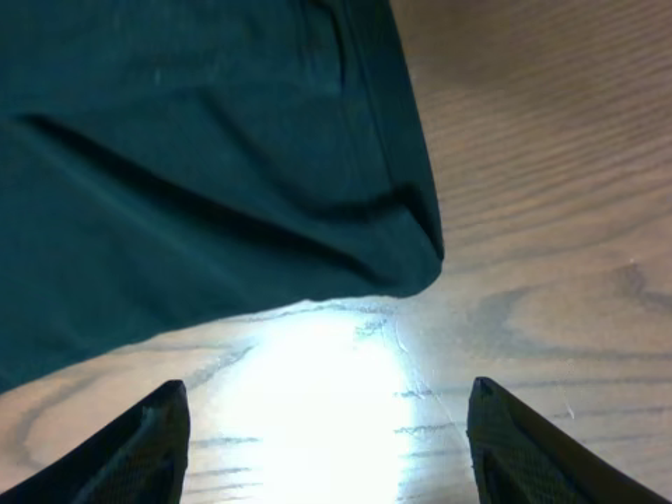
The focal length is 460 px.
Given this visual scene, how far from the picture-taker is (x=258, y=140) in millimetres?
258

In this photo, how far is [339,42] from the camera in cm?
24.4

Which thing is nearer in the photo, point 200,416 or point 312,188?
point 312,188

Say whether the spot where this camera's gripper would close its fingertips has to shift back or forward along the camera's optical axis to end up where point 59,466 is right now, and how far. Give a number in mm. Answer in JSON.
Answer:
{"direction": "back", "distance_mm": 35}

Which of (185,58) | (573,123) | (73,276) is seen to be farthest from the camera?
(73,276)

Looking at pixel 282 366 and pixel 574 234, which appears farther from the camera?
pixel 282 366

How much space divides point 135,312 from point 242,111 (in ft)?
0.467

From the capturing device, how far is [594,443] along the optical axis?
10.03 inches

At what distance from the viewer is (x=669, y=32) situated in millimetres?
222

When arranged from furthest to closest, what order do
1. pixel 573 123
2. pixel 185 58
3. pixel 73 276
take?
pixel 73 276
pixel 185 58
pixel 573 123

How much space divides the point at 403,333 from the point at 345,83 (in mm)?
144

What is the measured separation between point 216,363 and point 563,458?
24.6cm

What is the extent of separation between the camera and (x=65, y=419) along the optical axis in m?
0.304

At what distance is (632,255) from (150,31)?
292mm

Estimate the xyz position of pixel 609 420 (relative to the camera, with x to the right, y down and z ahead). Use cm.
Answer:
(15.1, 9.3, 25.2)

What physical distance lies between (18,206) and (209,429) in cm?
18.9

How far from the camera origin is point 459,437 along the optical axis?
26.5 cm

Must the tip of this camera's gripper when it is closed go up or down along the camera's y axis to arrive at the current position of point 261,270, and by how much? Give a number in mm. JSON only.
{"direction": "up", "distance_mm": 24}

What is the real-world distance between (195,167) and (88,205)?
0.247 feet

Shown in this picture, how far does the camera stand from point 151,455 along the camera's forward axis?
3.00 inches

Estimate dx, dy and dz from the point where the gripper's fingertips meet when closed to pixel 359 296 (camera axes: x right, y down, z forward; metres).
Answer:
(0.015, -0.010, 0.162)

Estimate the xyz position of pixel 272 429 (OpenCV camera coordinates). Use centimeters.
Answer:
(-4.0, 11.0, 28.2)

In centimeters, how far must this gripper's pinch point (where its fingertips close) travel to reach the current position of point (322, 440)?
20.0

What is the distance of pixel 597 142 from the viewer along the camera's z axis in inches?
9.19

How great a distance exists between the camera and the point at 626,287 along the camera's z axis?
0.241m

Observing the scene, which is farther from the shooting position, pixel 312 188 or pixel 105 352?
pixel 105 352

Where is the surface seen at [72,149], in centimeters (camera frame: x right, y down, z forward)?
(-16.3, -6.4, 27.5)
